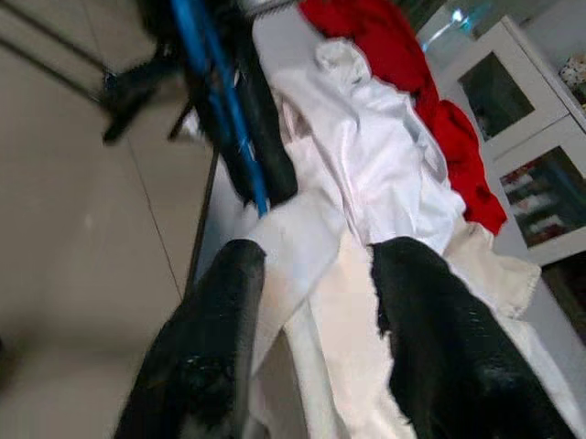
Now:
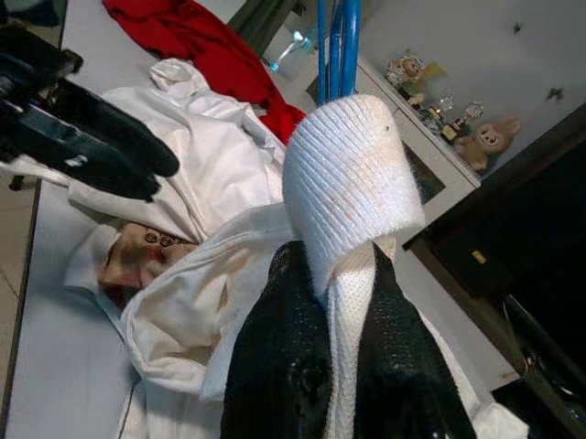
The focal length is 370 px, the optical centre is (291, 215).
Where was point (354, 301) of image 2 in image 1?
moved
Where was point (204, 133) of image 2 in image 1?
[370, 126]
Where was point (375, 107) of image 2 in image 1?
moved
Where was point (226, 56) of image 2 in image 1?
[387, 39]
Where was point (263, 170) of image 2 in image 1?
[418, 171]
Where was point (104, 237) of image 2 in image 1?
hidden
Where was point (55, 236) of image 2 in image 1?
[227, 202]
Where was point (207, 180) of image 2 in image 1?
[365, 174]
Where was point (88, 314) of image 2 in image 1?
hidden
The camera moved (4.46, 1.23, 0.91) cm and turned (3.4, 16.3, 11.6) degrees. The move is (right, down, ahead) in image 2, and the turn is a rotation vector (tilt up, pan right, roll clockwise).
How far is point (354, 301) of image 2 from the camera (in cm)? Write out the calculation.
Same point in image 1: it moved, so can't triangulate
Depth ≈ 6.2 cm
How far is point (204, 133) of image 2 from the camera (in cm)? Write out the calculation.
Same point in image 1: (370, 126)
Lens distortion: small
Corrected for the turn = (370, 126) rotated by (-3.4, -16.3, -11.6) degrees = (247, 147)
Disparity in x = 247 − 204 = 43 px
Pixels from centre = 247 − 291 = -44 px
Depth = (focal length × move right − pixels from centre × move ahead) ÷ disparity = (370 × 4.46 − (-44) × 0.91) ÷ 43 = (1650.2 − (-40.04)) ÷ 43 = 1690.24 ÷ 43 = 39.3 cm
